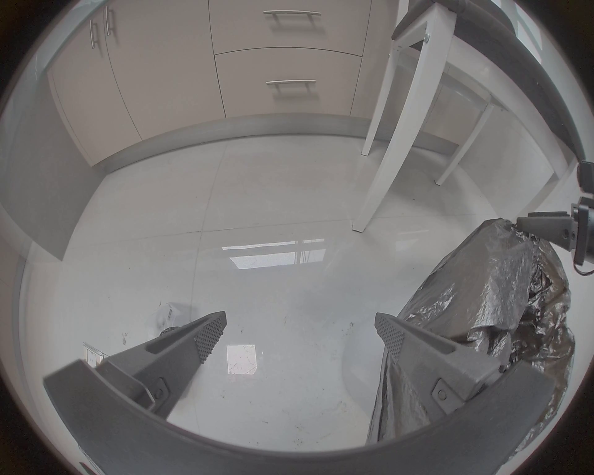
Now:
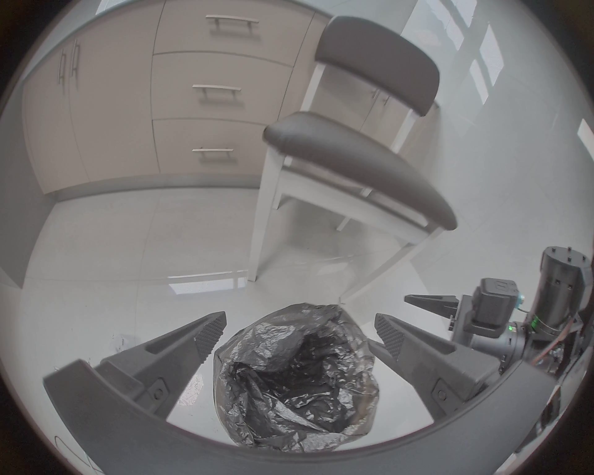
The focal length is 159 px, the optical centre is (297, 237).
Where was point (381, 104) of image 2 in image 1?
out of view
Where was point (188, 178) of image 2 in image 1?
[258, 125]
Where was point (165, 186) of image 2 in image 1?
[231, 138]
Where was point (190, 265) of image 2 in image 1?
[272, 211]
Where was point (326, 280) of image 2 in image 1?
[440, 238]
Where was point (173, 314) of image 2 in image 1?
[250, 274]
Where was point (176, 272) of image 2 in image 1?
[254, 220]
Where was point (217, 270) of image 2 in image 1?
[309, 217]
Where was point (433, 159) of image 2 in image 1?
out of view
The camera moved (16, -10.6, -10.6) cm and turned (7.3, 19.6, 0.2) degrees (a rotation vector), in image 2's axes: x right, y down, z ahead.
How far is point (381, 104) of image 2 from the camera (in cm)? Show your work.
In image 1: out of view, so can't triangulate
Depth ≈ 52.2 cm
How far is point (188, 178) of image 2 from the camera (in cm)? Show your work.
In image 1: (258, 125)
Lens distortion: too large to triangulate
Depth ≈ 62.3 cm
